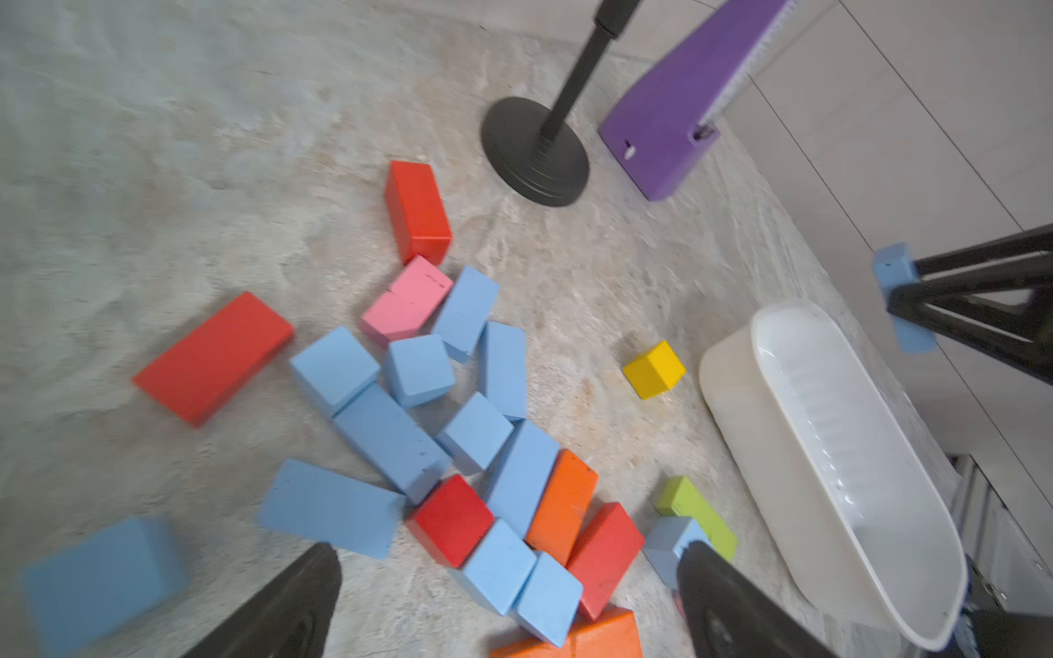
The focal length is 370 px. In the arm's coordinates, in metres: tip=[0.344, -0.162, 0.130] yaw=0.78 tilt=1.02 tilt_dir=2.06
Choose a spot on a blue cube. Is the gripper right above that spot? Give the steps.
Blue cube: at (334, 368)
Spot straight below the gripper: (426, 552)
Offset right in the image ~ -0.055 m
Offset up in the image ~ 0.073 m
Image right, in the arm's axes = (cos(yaw), sin(yaw)) = (cos(0.78), sin(0.78)) = (0.711, 0.703)
Image up, in the arm's axes = (-sin(yaw), cos(yaw)) = (-0.703, 0.711)
Move = offset right * image right + offset up * image up = -0.055 * (0.711, 0.703) + 0.073 * (-0.703, 0.711) = (-0.090, 0.013) m
Goal = tip + move = (0.344, -0.162) + (-0.090, 0.013) = (0.254, -0.149) m
Distance to move = sqrt((-0.090)**2 + 0.013**2) = 0.091 m
Lined up (within 0.02 m)? 0.091 >= 0.02, so no
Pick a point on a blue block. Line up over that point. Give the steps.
Blue block: at (107, 579)
Spot straight below the gripper: (426, 552)
Offset right in the image ~ -0.108 m
Offset up in the image ~ -0.007 m
Image right, in the arm's axes = (cos(yaw), sin(yaw)) = (cos(0.78), sin(0.78)) = (0.711, 0.703)
Image up, in the arm's axes = (-sin(yaw), cos(yaw)) = (-0.703, 0.711)
Move = offset right * image right + offset up * image up = -0.108 * (0.711, 0.703) + (-0.007) * (-0.703, 0.711) = (-0.072, -0.081) m
Goal = tip + move = (0.344, -0.162) + (-0.072, -0.081) = (0.272, -0.243) m
Distance to move = sqrt((-0.072)**2 + (-0.081)**2) = 0.108 m
Lined up before moving (within 0.02 m)? 0.108 >= 0.02, so no
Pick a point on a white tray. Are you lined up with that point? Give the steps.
White tray: at (813, 481)
Spot straight below the gripper: (426, 552)
Offset right in the image ~ 0.258 m
Offset up in the image ~ 0.040 m
Image right, in the arm's axes = (cos(yaw), sin(yaw)) = (cos(0.78), sin(0.78)) = (0.711, 0.703)
Image up, in the arm's axes = (-sin(yaw), cos(yaw)) = (-0.703, 0.711)
Move = offset right * image right + offset up * image up = 0.258 * (0.711, 0.703) + 0.040 * (-0.703, 0.711) = (0.155, 0.210) m
Goal = tip + move = (0.344, -0.162) + (0.155, 0.210) = (0.499, 0.048) m
Distance to move = sqrt(0.155**2 + 0.210**2) = 0.261 m
Lined up (within 0.02 m)? 0.261 >= 0.02, so no
